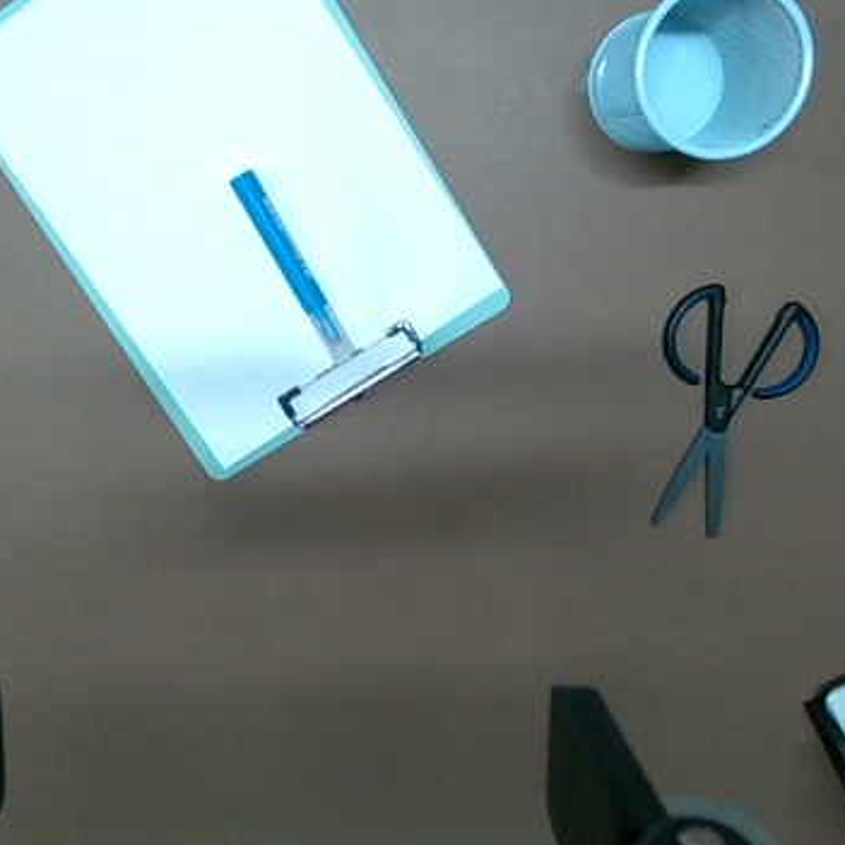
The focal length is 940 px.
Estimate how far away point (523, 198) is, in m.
0.567
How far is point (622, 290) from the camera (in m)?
0.577
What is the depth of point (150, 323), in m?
0.579
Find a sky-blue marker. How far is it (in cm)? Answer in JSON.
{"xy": [278, 239], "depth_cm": 56.0}
